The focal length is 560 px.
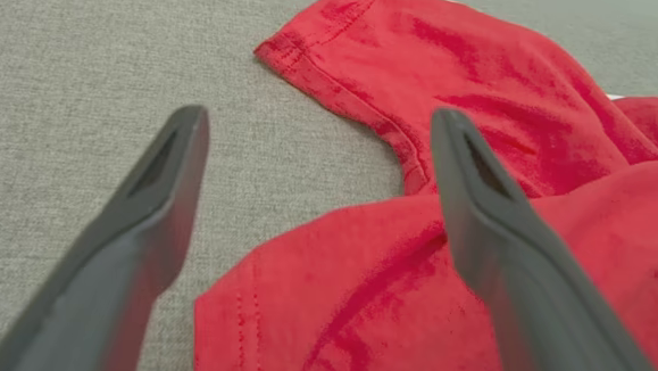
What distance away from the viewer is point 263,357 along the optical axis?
0.509ft

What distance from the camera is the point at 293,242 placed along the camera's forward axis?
175 millimetres

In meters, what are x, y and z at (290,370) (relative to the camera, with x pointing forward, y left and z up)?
(0.154, 0.010, -0.048)

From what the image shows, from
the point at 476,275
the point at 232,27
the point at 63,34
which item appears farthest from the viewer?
the point at 232,27

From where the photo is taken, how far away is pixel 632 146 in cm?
26.4

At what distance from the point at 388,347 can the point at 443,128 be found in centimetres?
8.9

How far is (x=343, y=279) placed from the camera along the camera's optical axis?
0.168m

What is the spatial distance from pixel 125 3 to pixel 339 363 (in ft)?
0.685

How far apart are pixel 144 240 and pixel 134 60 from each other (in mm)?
191

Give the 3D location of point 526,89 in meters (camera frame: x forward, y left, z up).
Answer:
(0.274, -0.099, 0.048)

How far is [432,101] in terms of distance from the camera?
255 mm

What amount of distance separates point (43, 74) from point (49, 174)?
0.056 m

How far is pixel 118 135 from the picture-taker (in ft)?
0.697

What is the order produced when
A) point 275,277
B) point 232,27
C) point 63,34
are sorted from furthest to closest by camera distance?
1. point 232,27
2. point 63,34
3. point 275,277

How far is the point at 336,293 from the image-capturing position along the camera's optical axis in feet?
0.542

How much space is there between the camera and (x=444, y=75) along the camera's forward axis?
286 millimetres

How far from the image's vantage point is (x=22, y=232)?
0.584 feet

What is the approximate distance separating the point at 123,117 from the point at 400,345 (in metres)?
0.137

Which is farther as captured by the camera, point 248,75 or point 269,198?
point 248,75

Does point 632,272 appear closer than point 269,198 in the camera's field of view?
Yes

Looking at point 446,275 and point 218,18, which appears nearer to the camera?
point 446,275

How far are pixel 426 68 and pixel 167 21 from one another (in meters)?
0.137

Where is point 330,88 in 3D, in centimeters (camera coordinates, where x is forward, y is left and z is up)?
(25.2, -0.1, 4.5)
